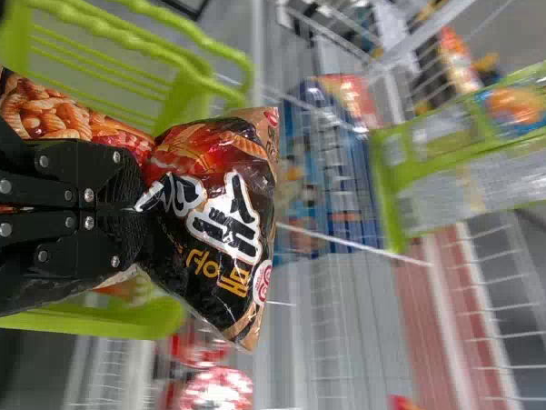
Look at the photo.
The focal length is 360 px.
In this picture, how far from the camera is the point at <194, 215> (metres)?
0.15
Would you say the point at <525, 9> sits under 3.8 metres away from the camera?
yes
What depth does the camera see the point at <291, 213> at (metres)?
0.52
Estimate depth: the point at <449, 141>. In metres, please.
0.39
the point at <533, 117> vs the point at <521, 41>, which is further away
point at <521, 41>
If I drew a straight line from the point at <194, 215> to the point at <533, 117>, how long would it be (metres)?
0.35
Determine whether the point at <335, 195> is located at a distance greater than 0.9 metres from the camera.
no
